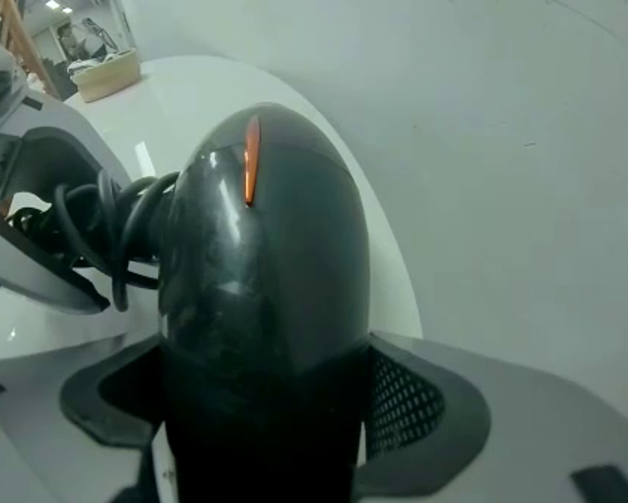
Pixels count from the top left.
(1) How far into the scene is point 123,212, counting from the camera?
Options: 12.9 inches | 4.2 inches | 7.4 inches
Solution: 4.2 inches
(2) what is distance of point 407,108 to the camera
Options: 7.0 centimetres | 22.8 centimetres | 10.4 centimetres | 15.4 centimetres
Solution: 22.8 centimetres
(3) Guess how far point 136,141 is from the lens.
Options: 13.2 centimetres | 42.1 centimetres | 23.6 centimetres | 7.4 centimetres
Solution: 23.6 centimetres
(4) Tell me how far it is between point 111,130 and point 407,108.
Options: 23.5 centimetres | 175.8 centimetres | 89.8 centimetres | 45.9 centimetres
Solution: 45.9 centimetres
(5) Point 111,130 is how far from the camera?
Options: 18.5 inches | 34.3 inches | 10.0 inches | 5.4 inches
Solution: 10.0 inches
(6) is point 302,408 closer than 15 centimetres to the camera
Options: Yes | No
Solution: Yes
